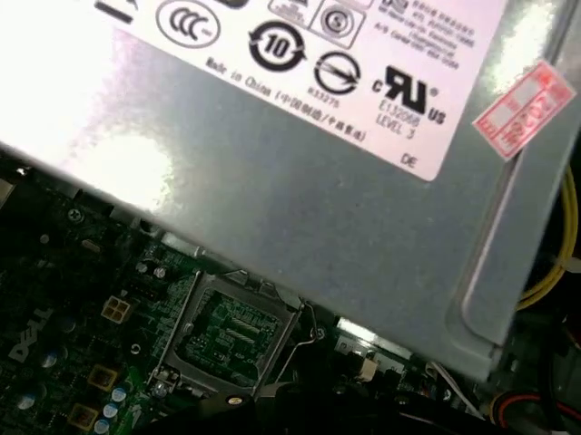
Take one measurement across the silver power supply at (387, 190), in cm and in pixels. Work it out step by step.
Real size ≈ 5.8 cm
Edge pixels: (87, 190), (556, 190)
Apparent size = 556 - 87 = 469 px
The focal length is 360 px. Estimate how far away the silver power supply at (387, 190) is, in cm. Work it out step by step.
Distance from the camera = focal length * real size / apparent size = 360 * 5.8 / 469 = 4.5 cm
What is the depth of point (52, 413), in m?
0.162
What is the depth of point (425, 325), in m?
0.042
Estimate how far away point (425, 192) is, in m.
0.044
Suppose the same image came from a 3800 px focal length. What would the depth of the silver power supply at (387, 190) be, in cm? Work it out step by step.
Distance from the camera = focal length * real size / apparent size = 3800 * 5.8 / 469 = 47.0 cm
